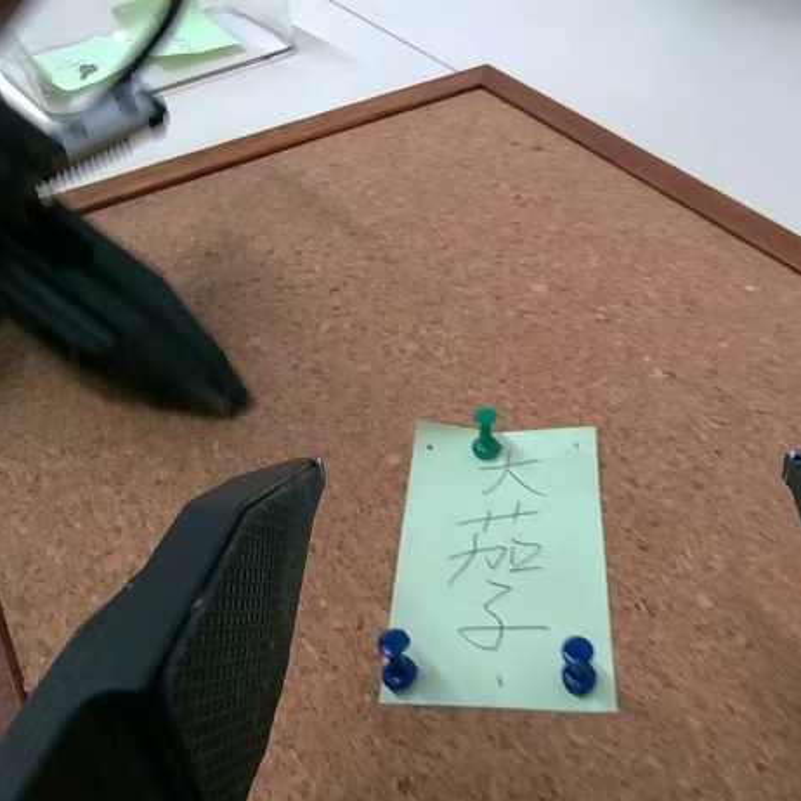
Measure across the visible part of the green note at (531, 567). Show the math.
Physical span ≈ 4.9 cm
Endpoints: (398, 562), (606, 570)
Apparent span = √((606 − 398)² + (570 − 562)²) = 208 px
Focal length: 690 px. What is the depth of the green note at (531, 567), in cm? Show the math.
Distance from the camera = focal length × physical span ÷ apparent span = 690 × 4.9 ÷ 208 = 16.3 cm
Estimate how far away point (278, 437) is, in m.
0.189
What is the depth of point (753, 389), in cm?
20.2
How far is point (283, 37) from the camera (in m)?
0.402
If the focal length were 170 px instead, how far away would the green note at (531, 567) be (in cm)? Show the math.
Distance from the camera = focal length × physical span ÷ apparent span = 170 × 4.9 ÷ 208 = 4.0 cm
